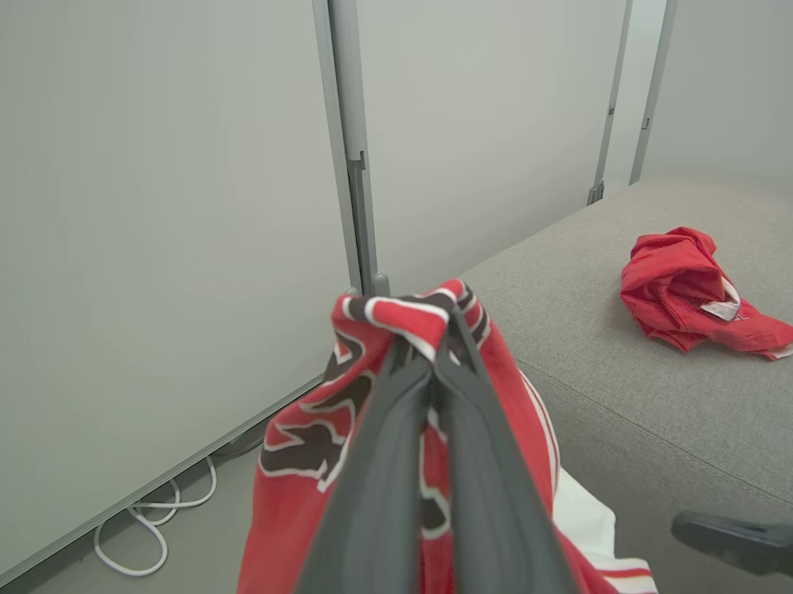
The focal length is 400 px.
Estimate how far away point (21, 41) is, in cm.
37.2
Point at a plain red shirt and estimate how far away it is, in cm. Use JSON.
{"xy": [690, 288], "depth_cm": 43.5}
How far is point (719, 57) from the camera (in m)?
1.108
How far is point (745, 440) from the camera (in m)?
0.358
